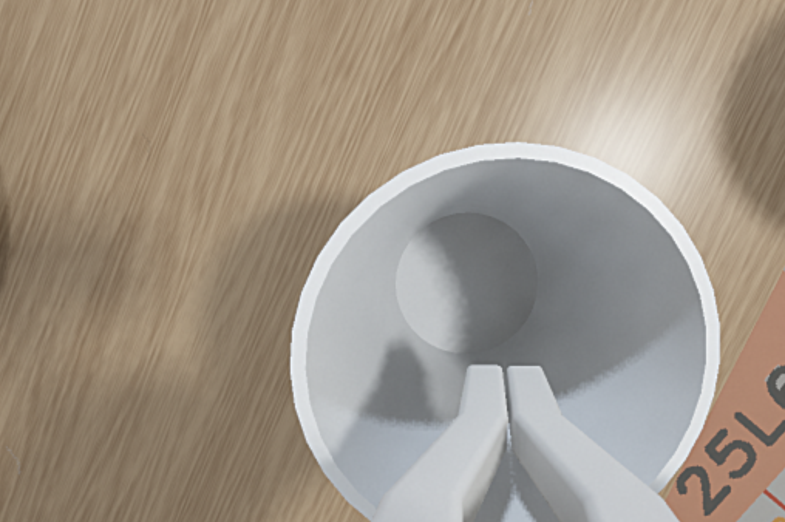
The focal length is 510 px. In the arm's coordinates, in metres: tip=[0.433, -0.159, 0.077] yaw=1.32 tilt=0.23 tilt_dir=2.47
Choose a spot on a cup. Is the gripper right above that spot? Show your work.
Cup: pixel (504, 300)
Where the gripper would land: (471, 314)
Offset right in the image ≈ 0.013 m
Offset up in the image ≈ 0.005 m
Image right, in the arm's axes = (cos(yaw), sin(yaw)) = (cos(1.32), sin(1.32)) = (0.248, 0.969)
Image up, in the arm's axes = (-sin(yaw), cos(yaw)) = (-0.969, 0.248)
Move = offset right * image right + offset up * image up = 0.013 * (0.248, 0.969) + 0.005 * (-0.969, 0.248) = (-0.002, 0.014) m
Target = tip + move = (0.433, -0.159) + (-0.002, 0.014) = (0.431, -0.145) m
Length of the move = sqrt((-0.002)^2 + 0.014^2) = 0.014 m
Lined up (within 0.02 m)? 0.014 < 0.02, so yes
